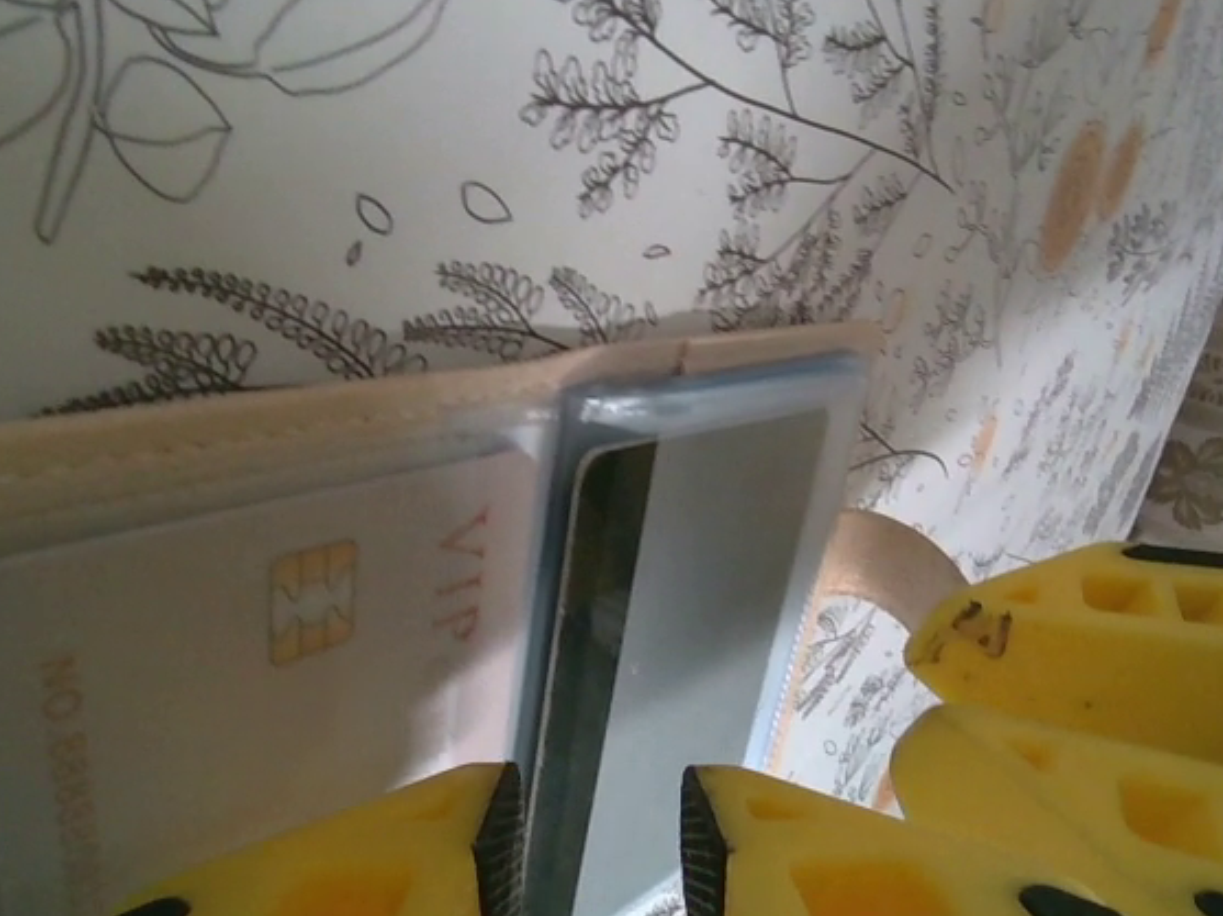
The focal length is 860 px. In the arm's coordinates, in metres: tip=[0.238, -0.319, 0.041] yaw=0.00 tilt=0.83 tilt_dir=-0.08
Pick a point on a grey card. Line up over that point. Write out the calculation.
Grey card: at (725, 556)
Spot straight below the gripper: (484, 719)
Error right in the picture ≈ 0.050 m
Error up in the picture ≈ -0.001 m
Picture right, in the arm's axes = (cos(yaw), sin(yaw)) = (cos(0.00), sin(0.00)) = (1.000, 0.000)
Picture up, in the arm's axes = (-sin(yaw), cos(yaw)) = (0.000, 1.000)
Move = error right × picture right + error up × picture up = 0.050 × (1.000, 0.000) + (-0.001) × (0.000, 1.000) = (0.050, -0.001) m
Goal = tip + move = (0.238, -0.319) + (0.050, -0.001) = (0.288, -0.320) m
Length of the move = √(0.050² + (-0.001)²) = 0.050 m
Lined up already (within 0.02 m)? 0.050 ≥ 0.02, so no
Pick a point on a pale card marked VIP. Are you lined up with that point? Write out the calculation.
Pale card marked VIP: at (205, 642)
Spot straight below the gripper: (484, 719)
Error right in the picture ≈ -0.029 m
Error up in the picture ≈ 0.029 m
Picture right, in the arm's axes = (cos(yaw), sin(yaw)) = (cos(0.00), sin(0.00)) = (1.000, 0.000)
Picture up, in the arm's axes = (-sin(yaw), cos(yaw)) = (0.000, 1.000)
Move = error right × picture right + error up × picture up = -0.029 × (1.000, 0.000) + 0.029 × (0.000, 1.000) = (-0.029, 0.029) m
Goal = tip + move = (0.238, -0.319) + (-0.029, 0.029) = (0.209, -0.290) m
Length of the move = √((-0.029)² + 0.029²) = 0.041 m
Lined up (within 0.02 m)? 0.041 ≥ 0.02, so no
